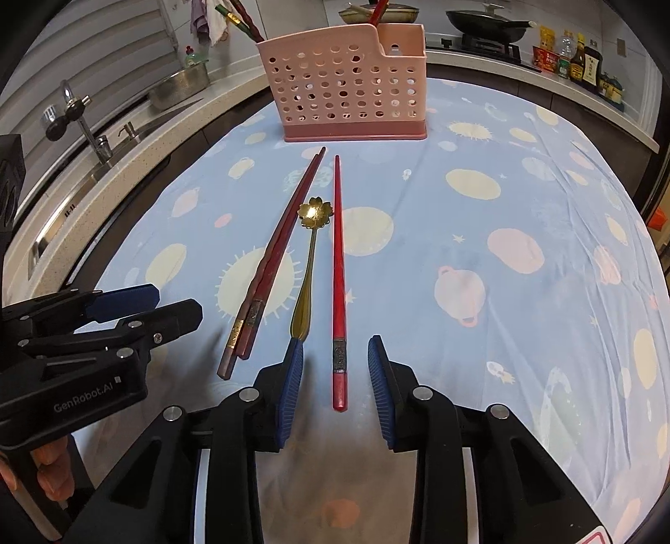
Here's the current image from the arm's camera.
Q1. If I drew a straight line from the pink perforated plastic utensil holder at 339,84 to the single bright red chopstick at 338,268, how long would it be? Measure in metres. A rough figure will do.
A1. 0.21 m.

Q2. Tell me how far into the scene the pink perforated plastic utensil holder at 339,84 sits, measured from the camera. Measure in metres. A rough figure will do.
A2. 0.23 m.

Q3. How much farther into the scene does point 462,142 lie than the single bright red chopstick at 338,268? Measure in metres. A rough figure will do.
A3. 0.08 m.

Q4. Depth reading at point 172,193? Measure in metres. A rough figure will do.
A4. 0.29 m.

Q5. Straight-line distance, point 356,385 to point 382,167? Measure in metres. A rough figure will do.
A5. 0.20 m.

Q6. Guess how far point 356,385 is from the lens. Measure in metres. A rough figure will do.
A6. 0.13 m.

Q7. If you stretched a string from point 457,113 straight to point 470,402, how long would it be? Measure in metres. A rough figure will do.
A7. 0.39 m.

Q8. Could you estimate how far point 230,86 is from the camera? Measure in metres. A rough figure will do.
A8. 0.47 m.

